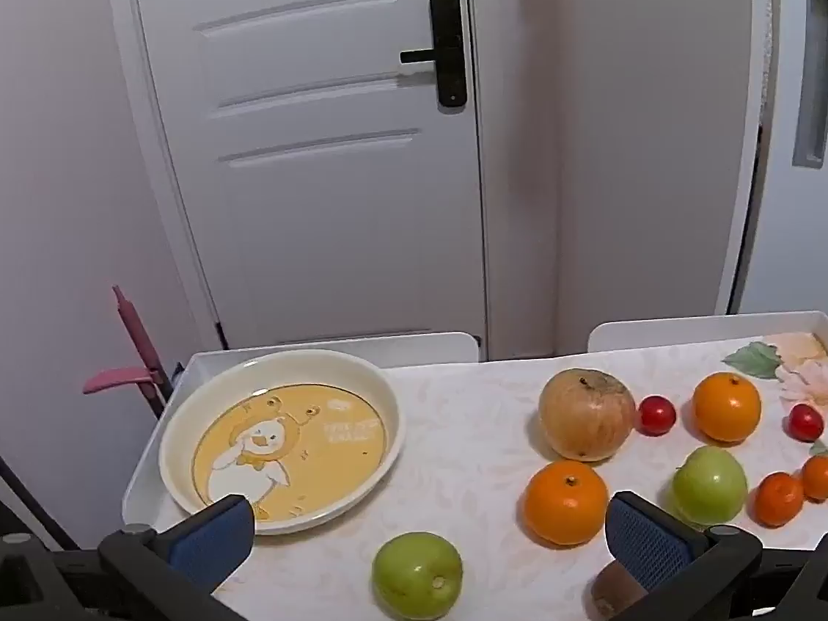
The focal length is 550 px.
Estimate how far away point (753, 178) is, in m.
0.48
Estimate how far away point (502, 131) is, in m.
1.18
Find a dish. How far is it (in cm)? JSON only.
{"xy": [300, 430], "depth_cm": 45.1}
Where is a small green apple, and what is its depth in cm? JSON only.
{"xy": [419, 566], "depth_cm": 29.9}
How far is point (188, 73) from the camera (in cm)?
105.4
